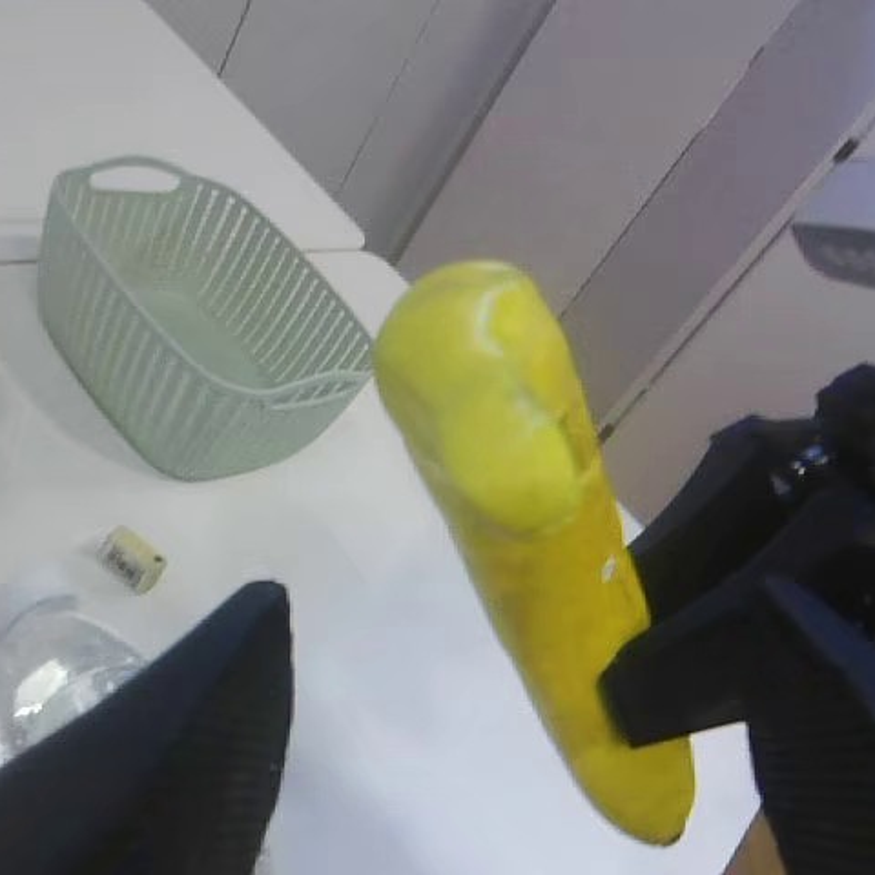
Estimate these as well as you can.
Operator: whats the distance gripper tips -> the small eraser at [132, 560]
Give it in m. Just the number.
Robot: 0.407
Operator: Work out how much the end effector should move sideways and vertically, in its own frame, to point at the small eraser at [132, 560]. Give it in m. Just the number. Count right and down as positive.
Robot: (-0.199, 0.172)
